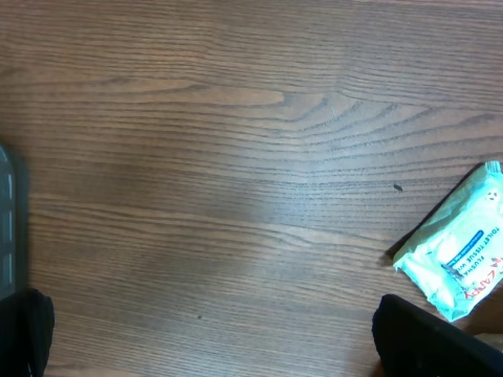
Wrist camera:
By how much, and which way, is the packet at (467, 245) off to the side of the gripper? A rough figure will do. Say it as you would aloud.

Right twenty-one centimetres.

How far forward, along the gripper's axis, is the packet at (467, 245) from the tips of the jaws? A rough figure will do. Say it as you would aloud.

Sixteen centimetres.

